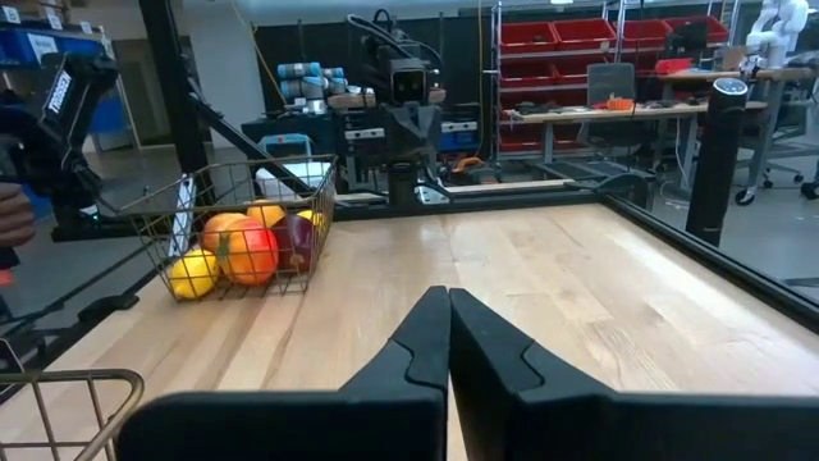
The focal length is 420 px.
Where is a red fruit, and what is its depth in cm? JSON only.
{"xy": [294, 231], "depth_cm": 54.0}
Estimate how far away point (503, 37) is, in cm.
393.4
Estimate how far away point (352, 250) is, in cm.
62.6
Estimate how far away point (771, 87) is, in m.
3.162
